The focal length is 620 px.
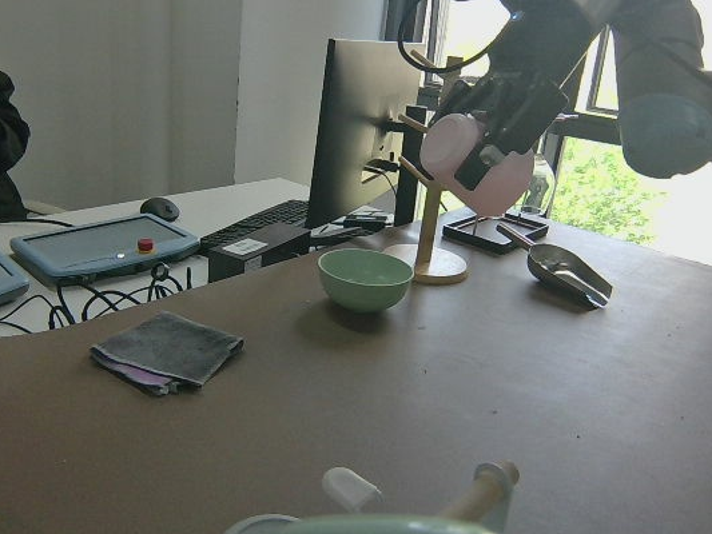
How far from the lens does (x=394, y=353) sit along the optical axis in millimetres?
757

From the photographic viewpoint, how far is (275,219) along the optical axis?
4.710ft

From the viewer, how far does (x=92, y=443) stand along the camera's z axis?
538mm

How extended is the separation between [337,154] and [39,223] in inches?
27.52

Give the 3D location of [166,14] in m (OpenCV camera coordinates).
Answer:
(-0.788, -1.052, 2.527)

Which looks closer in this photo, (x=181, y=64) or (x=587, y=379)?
(x=587, y=379)

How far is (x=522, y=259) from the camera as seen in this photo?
3.737 ft

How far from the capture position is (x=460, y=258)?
1.073 m

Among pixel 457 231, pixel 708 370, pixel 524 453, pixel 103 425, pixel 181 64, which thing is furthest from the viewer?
pixel 181 64

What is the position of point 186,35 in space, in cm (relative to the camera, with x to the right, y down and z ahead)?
(-69.6, -95.2, 250.4)

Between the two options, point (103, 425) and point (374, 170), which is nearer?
point (103, 425)

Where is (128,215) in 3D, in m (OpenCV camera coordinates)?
(-0.502, -0.114, 1.356)

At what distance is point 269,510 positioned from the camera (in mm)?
493

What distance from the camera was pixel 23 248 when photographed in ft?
3.677

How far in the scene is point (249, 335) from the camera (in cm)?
75.4

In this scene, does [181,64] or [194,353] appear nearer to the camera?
[194,353]

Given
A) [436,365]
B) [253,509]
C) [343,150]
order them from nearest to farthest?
1. [253,509]
2. [436,365]
3. [343,150]

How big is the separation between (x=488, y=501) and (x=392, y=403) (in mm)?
370

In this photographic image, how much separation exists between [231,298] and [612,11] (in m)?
0.563

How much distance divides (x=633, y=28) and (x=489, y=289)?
1.626 ft

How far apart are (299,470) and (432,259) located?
0.570 metres

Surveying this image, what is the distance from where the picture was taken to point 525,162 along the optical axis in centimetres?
54.2

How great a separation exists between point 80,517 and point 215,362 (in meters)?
0.235
